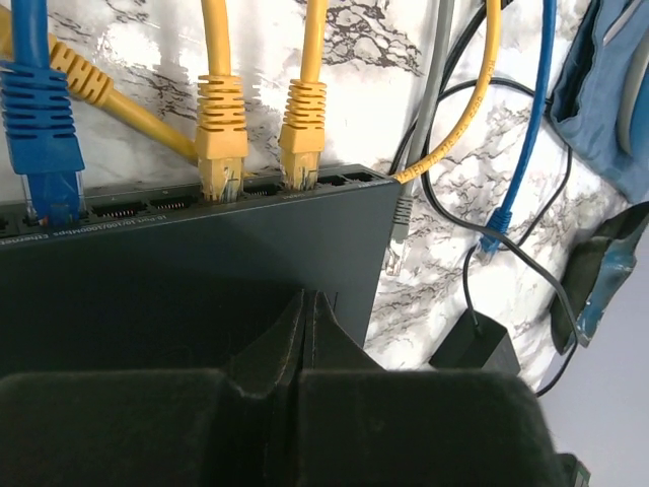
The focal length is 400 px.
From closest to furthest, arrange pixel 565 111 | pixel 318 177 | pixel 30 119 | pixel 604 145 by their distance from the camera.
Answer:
pixel 30 119 → pixel 318 177 → pixel 565 111 → pixel 604 145

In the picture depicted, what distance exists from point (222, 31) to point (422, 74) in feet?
0.375

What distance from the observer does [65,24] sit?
0.318 ft

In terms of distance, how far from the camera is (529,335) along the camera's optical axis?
486 millimetres

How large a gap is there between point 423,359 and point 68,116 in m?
0.286

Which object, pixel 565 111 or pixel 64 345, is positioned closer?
pixel 64 345

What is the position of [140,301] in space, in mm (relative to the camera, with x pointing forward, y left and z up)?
(108, 51, -15)

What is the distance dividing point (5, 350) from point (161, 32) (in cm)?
9.1

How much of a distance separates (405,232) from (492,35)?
10.1 centimetres

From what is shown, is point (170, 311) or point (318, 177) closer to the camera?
point (170, 311)

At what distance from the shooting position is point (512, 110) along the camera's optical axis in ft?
0.824

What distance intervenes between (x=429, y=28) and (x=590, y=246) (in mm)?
369

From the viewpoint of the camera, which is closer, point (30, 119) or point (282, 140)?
point (30, 119)

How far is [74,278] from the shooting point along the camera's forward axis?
0.307ft

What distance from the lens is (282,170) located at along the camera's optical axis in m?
0.136

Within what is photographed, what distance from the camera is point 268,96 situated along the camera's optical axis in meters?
0.139

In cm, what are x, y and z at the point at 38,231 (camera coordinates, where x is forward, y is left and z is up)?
(8.9, 6.6, 0.4)

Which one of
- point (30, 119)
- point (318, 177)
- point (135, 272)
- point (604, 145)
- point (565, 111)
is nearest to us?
point (30, 119)

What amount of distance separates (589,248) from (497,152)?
0.259 m

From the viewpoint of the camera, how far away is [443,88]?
0.195m

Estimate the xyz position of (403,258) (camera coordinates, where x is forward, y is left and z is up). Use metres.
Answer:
(0.234, -0.045, -0.006)

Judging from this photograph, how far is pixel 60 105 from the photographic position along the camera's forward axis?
84 mm

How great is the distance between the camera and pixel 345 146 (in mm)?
172
